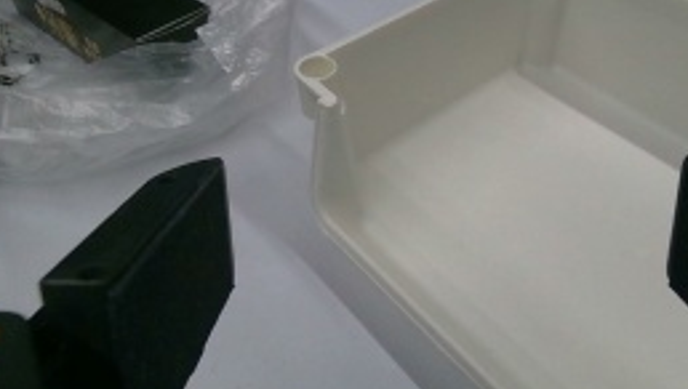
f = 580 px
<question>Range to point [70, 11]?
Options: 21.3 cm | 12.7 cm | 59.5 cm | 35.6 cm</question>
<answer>35.6 cm</answer>
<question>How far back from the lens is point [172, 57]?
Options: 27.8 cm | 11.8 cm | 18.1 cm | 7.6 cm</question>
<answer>27.8 cm</answer>
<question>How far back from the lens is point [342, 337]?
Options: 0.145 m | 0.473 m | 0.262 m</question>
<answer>0.262 m</answer>
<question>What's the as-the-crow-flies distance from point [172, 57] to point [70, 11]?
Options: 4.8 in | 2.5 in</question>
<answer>4.8 in</answer>
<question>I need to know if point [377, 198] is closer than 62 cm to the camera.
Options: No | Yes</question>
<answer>Yes</answer>
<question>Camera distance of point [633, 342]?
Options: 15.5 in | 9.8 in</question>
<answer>9.8 in</answer>
